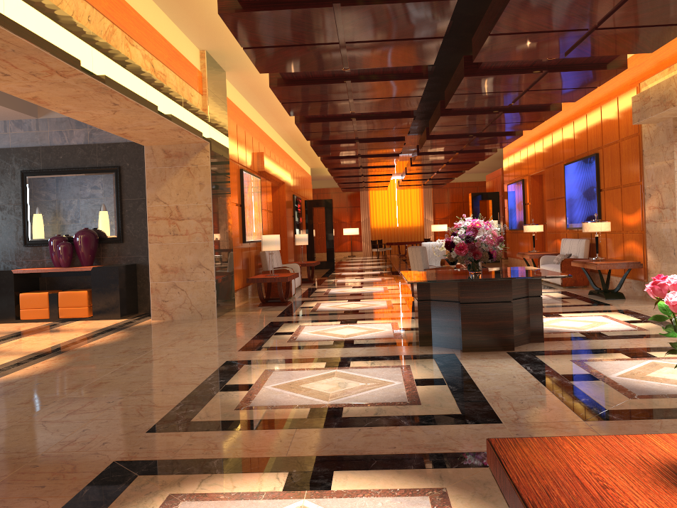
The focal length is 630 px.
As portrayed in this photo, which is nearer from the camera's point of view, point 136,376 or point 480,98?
point 136,376

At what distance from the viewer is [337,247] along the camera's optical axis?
1341 inches

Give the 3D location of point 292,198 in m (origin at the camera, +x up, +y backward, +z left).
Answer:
(1.80, -20.34, 1.49)

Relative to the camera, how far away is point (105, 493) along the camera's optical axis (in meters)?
3.16

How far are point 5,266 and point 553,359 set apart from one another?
31.0 feet

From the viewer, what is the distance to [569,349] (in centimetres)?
627

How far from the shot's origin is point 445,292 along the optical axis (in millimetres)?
6579

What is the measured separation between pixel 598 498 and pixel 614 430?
239 centimetres

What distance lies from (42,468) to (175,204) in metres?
6.64

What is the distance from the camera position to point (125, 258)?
11.0m

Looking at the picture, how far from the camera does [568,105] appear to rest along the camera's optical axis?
1366 centimetres

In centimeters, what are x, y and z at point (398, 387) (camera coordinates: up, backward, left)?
(-106, -503, -48)

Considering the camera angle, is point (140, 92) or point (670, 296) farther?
point (140, 92)

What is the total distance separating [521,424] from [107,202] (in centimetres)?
887

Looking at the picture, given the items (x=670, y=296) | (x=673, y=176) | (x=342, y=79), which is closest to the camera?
(x=670, y=296)

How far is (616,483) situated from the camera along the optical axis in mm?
1712

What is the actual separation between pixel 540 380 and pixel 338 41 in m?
3.97

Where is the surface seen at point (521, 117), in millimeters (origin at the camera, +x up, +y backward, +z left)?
(2561, -11724, -3441)

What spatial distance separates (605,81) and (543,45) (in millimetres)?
2471

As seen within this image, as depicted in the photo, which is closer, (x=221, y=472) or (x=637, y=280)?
(x=221, y=472)

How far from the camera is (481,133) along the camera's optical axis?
46.2ft

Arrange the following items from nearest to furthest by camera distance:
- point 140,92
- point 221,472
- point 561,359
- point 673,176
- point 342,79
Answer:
point 221,472 < point 561,359 < point 140,92 < point 342,79 < point 673,176

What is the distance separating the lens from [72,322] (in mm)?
10030
